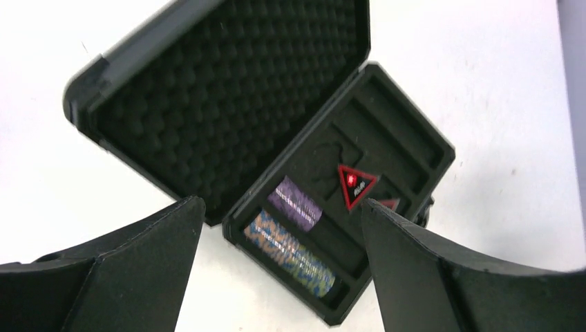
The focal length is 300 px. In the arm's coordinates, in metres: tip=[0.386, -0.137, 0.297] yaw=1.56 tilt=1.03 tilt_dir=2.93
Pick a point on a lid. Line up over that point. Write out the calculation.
Lid: at (202, 119)
Where the gripper would land: (230, 203)
Error right in the picture ≈ -0.038 m
Error up in the picture ≈ 0.083 m
Picture right, in the arm's axes = (cos(yaw), sin(yaw)) = (cos(1.56), sin(1.56)) = (0.011, 1.000)
Picture up, in the arm's axes = (-sin(yaw), cos(yaw)) = (-1.000, 0.011)
Move = error right · picture right + error up · picture up = -0.038 · (0.011, 1.000) + 0.083 · (-1.000, 0.011) = (-0.083, -0.037) m
New position = tip + move = (0.386, -0.137) + (-0.083, -0.037) = (0.303, -0.174) m
Length of the move = √((-0.083)² + (-0.037)²) = 0.091 m
Lined up before moving (within 0.02 m)? 0.091 ≥ 0.02, so no
